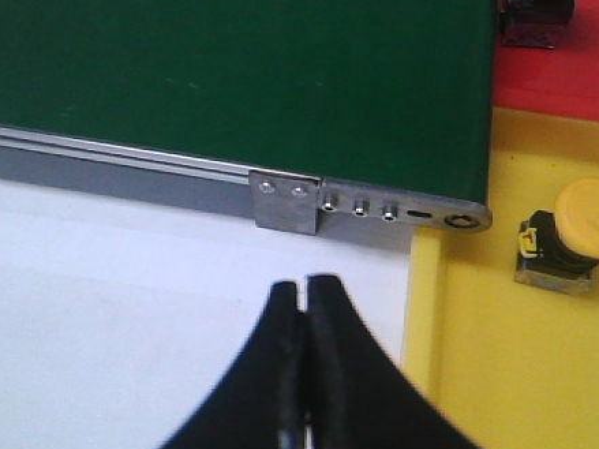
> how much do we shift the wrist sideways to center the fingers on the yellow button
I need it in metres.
Right 0.126 metres.
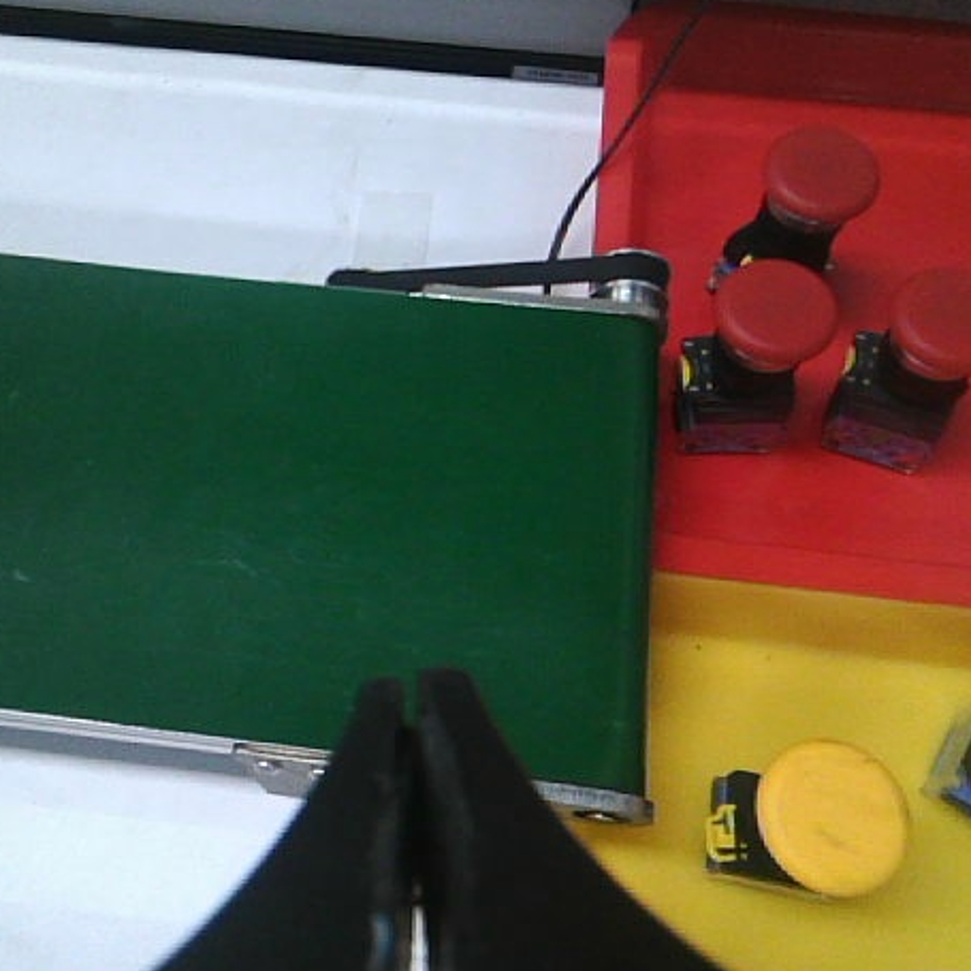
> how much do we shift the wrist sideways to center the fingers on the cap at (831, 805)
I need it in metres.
Right 0.104 metres.
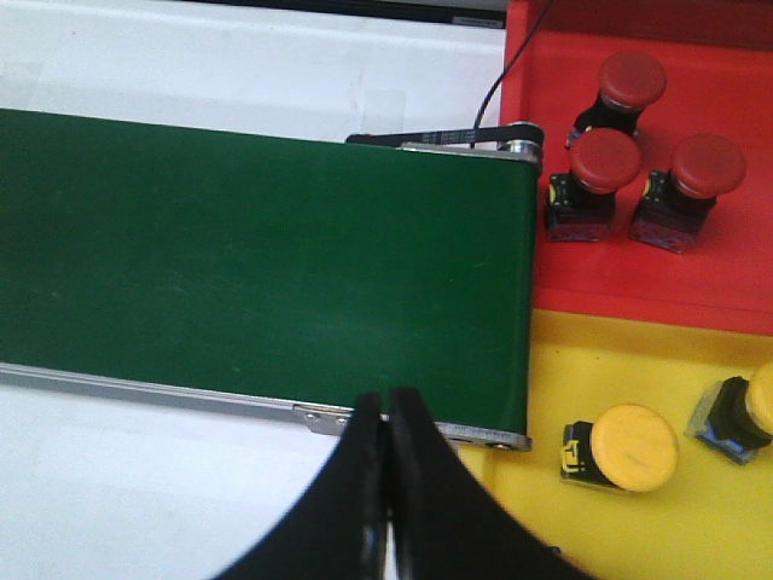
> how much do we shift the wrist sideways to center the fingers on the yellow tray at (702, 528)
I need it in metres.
Right 0.165 metres.
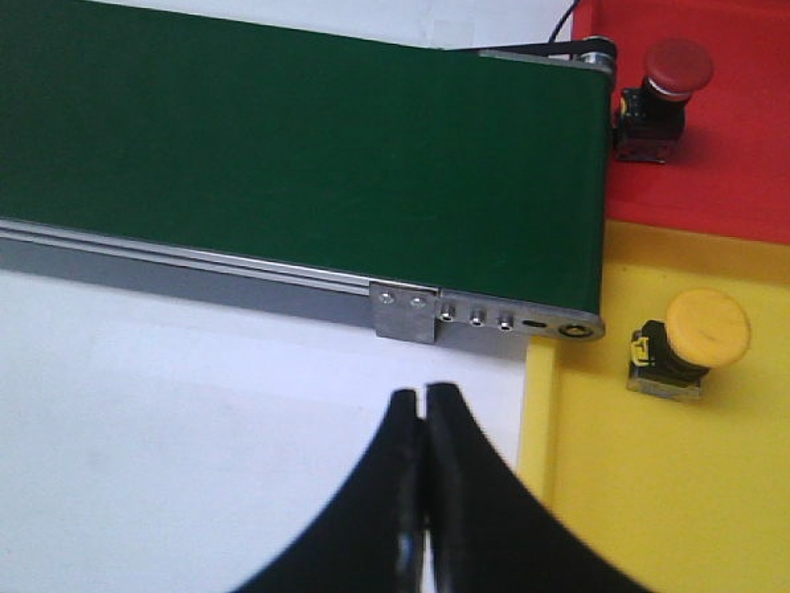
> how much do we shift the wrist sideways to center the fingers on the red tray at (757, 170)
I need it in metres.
Right 0.213 metres.
